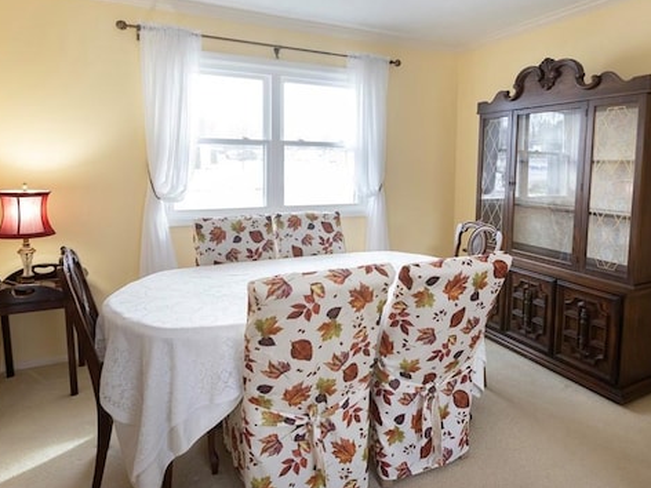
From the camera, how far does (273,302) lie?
152 centimetres

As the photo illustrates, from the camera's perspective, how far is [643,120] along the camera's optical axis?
2.50 metres

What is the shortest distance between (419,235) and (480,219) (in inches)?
29.4

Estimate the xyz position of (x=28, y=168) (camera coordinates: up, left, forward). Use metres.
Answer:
(0.47, 1.86, 3.11)

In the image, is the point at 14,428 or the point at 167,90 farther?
the point at 167,90

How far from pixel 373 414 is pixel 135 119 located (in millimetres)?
2519

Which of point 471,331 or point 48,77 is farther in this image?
point 48,77

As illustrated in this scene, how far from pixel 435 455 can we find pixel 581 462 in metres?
0.70

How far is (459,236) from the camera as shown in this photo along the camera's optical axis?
128 inches

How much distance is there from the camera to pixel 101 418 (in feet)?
6.54

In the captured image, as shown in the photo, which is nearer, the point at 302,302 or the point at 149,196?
the point at 302,302

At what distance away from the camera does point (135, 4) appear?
126 inches

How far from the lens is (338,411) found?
1830 millimetres

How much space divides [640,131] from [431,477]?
6.97 ft

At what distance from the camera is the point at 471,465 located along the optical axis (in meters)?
2.15

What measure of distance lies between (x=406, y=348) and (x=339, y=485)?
23.5 inches

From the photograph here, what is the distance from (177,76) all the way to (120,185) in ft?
2.73

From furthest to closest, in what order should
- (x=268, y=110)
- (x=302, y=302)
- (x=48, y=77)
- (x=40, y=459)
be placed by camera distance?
(x=268, y=110) → (x=48, y=77) → (x=40, y=459) → (x=302, y=302)

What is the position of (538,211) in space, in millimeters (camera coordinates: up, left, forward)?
(233, -1533, 3331)

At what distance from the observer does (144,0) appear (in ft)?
10.5

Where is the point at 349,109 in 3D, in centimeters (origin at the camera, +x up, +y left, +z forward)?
(111, -21, 391)

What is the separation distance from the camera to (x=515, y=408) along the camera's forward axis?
2.64 metres

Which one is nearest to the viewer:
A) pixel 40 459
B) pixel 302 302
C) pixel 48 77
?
pixel 302 302
